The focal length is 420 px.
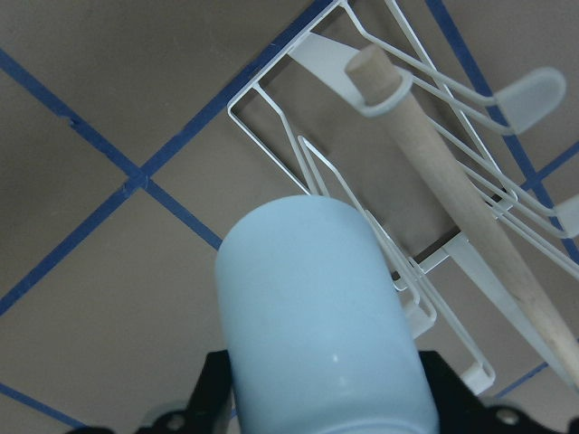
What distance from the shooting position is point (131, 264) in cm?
34.2

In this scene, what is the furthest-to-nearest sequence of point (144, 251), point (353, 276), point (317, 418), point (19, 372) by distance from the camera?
1. point (19, 372)
2. point (144, 251)
3. point (353, 276)
4. point (317, 418)

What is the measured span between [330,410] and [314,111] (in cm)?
23.8

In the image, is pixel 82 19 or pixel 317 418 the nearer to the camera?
pixel 317 418

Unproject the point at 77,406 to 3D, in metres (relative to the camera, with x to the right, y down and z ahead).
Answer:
(-0.204, 0.181, 0.399)

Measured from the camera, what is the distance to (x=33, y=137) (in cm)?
28.5

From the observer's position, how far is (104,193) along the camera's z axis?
312 mm

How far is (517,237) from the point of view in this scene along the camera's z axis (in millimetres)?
392

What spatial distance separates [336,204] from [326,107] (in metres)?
0.172

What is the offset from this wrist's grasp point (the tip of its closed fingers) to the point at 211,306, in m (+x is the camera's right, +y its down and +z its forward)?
(-0.083, 0.022, 0.214)

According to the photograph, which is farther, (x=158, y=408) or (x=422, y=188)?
(x=158, y=408)

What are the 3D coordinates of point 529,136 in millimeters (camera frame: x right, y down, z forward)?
(199, -68, 350)

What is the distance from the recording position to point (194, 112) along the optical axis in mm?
297

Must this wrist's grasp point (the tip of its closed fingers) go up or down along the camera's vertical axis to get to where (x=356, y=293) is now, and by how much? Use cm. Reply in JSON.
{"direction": "up", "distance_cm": 3.4}

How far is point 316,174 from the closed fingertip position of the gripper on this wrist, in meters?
0.194

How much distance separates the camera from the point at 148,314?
366 mm

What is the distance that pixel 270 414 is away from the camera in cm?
11.6

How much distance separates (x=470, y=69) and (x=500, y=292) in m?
0.168

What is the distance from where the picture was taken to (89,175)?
0.304 meters

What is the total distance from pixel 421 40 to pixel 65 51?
239 millimetres

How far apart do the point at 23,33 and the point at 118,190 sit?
115 millimetres

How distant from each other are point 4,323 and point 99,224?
124 mm

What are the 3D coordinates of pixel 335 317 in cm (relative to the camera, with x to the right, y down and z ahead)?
(1.3, 3.0, 12.5)

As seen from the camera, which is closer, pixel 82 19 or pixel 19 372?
pixel 82 19

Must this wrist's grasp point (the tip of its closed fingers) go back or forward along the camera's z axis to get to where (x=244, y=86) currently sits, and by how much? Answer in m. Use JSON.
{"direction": "forward", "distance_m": 0.132}

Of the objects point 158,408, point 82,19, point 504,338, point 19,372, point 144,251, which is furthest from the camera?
point 504,338

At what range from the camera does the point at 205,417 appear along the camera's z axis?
0.111 metres
